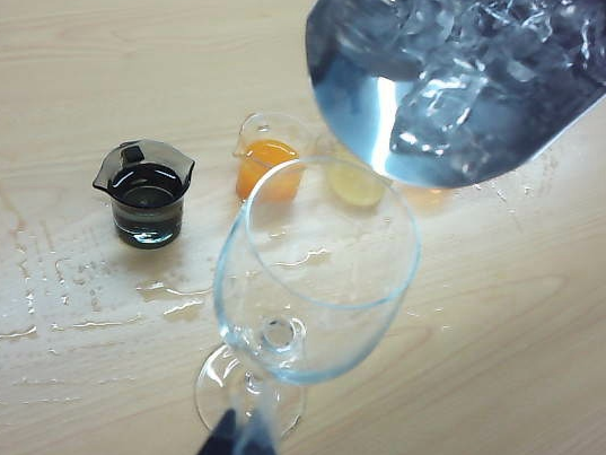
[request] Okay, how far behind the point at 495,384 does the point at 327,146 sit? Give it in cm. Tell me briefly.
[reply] 9.7 centimetres farther.
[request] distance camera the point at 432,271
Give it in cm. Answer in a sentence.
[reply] The depth is 43.2 centimetres.
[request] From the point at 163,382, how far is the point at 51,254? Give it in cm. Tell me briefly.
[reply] Close to 12.4 centimetres.
